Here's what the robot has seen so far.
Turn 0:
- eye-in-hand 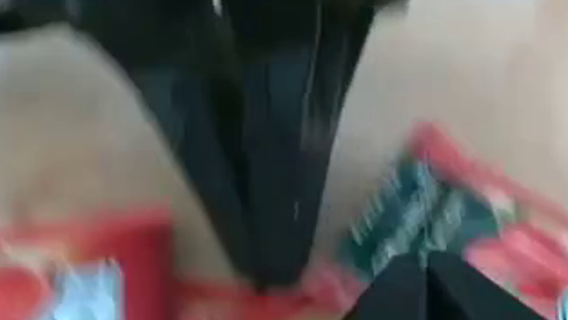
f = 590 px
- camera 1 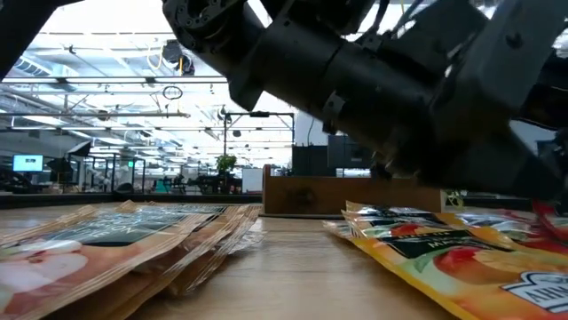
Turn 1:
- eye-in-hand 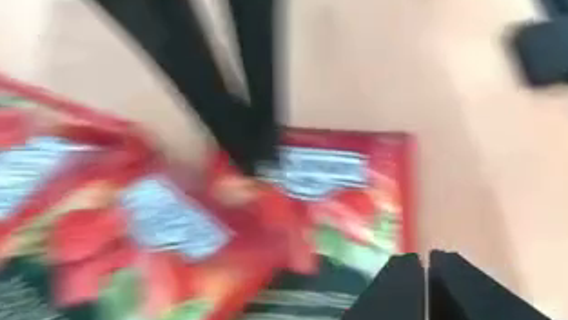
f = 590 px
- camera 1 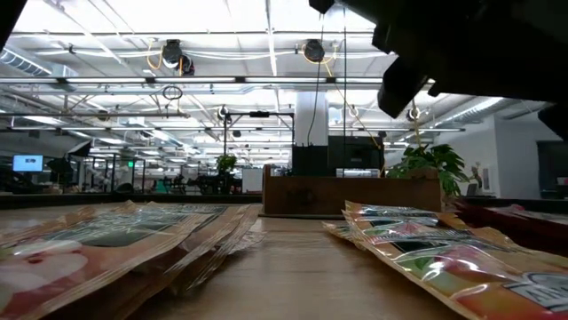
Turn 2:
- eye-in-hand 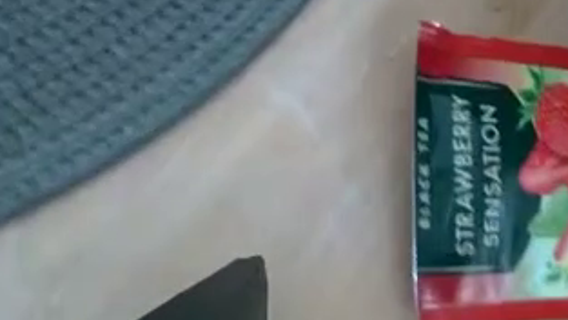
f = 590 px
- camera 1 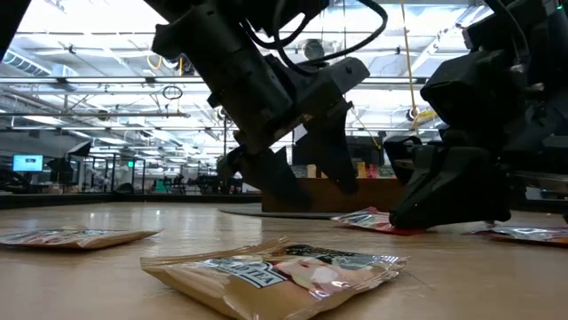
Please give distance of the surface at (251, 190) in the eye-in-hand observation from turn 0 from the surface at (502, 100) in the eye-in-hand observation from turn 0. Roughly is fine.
10 cm.
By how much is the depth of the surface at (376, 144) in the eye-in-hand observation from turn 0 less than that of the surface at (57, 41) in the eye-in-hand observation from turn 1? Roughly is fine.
5 cm.
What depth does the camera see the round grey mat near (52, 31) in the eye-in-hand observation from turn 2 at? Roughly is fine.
13 cm.
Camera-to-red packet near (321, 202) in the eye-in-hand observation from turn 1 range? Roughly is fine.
18 cm.
